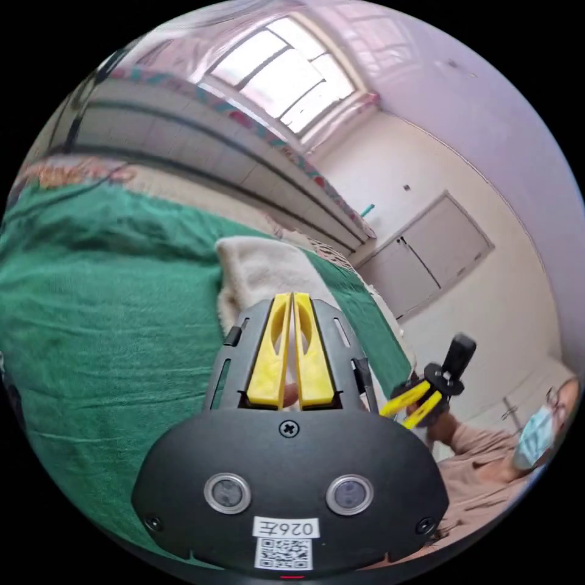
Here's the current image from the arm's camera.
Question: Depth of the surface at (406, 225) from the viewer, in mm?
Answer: 2231 millimetres, roughly.

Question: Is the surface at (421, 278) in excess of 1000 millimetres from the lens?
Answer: Yes

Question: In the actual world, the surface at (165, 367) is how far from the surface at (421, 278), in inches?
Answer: ~114.6 inches

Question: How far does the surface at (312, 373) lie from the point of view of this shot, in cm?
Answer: 7.1 centimetres.

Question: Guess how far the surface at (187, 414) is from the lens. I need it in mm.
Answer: I'd estimate 177 millimetres.

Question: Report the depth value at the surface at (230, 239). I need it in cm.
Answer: Roughly 36.8 centimetres.

